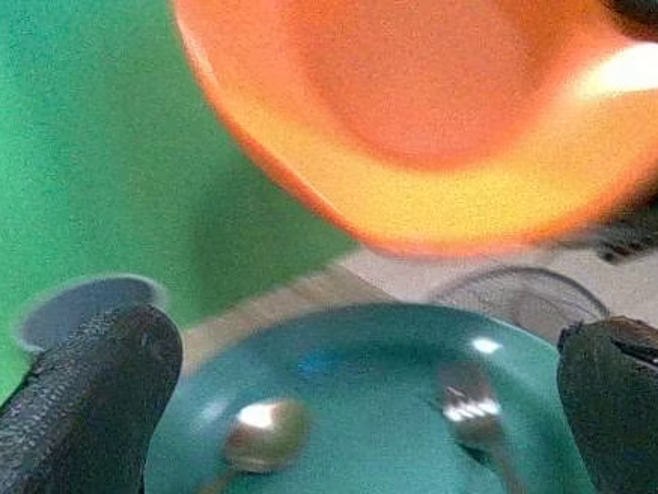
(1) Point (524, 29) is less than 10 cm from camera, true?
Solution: no
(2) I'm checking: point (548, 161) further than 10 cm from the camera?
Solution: yes
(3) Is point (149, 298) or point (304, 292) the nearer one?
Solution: Point (149, 298) is closer.
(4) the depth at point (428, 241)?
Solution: Somewhere near 19.0 cm.
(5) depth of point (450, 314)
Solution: Maybe 33.7 cm.
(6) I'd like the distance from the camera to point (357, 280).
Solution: Roughly 48.5 cm from the viewpoint.
